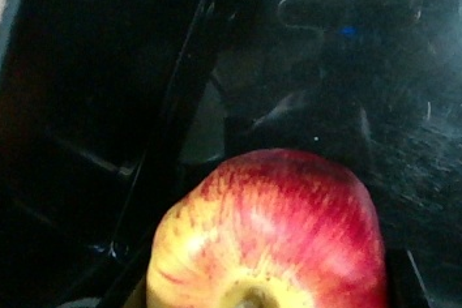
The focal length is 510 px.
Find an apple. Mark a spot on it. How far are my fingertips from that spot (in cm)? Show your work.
Where the fingertips would meet: pixel (275, 293), depth ≈ 16.4 cm
Apple: pixel (266, 279), depth ≈ 12.1 cm
Forward = object depth − fingertip depth = 12.1 − 16.4 = -4.3 cm
Right of the fingertips ≈ 0.1 cm
Down from the fingertips ≈ -2.0 cm
Total distance = √(forward² + right² + down²) = √((-4.3)² + 0.1² + (-2.0)²) = 4.7 cm
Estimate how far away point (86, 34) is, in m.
0.13
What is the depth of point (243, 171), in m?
0.14
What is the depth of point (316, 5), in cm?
19.3
